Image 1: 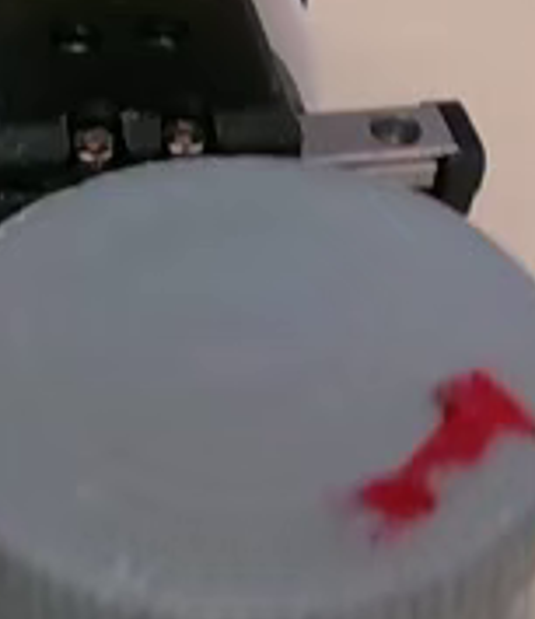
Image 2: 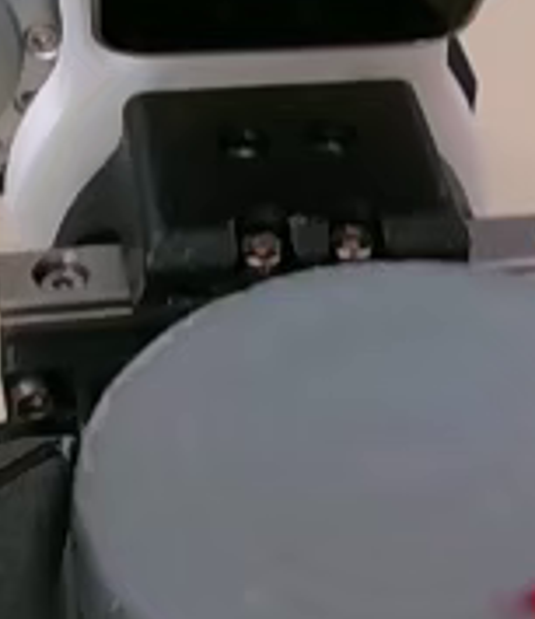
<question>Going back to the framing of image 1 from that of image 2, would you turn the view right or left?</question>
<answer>right</answer>
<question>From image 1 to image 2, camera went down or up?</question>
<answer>up</answer>
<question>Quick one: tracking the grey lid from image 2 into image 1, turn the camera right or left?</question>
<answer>left</answer>
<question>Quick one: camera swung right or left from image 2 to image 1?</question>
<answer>right</answer>
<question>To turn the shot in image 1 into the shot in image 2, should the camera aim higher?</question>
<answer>yes</answer>
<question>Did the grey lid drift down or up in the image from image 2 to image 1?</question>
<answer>up</answer>
